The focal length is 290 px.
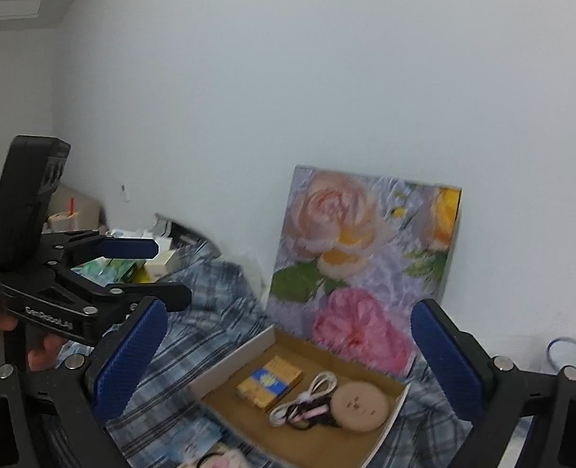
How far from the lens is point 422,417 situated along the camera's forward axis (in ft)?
0.995

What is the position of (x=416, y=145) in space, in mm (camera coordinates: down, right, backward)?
(-137, 203, -411)

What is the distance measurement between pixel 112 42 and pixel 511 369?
1.489m

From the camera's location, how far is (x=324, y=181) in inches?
19.11

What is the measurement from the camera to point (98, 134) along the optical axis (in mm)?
1127

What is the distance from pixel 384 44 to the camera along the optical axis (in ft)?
1.271

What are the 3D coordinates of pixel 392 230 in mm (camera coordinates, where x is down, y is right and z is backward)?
(-4, 155, -411)

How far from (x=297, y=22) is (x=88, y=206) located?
126.3 centimetres

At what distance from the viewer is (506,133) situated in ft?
1.055

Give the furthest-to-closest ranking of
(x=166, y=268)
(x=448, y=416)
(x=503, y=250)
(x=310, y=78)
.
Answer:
(x=166, y=268) > (x=310, y=78) > (x=503, y=250) > (x=448, y=416)

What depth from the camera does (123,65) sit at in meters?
0.871

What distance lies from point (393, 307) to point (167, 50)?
2.929ft

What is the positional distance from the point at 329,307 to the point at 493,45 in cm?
50.5

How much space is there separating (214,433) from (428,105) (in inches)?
21.24

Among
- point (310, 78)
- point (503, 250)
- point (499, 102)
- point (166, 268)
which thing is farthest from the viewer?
point (166, 268)

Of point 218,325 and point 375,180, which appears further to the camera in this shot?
point 218,325

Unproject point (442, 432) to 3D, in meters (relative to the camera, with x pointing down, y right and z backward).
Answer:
(0.246, 0.187, -0.257)

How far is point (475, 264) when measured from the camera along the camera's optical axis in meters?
0.401

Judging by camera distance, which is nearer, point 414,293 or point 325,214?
point 414,293

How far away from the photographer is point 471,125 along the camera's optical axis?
351 mm

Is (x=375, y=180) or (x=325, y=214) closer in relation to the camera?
(x=375, y=180)

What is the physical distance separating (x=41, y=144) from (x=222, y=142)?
566 mm

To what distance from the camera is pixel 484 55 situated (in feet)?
0.991
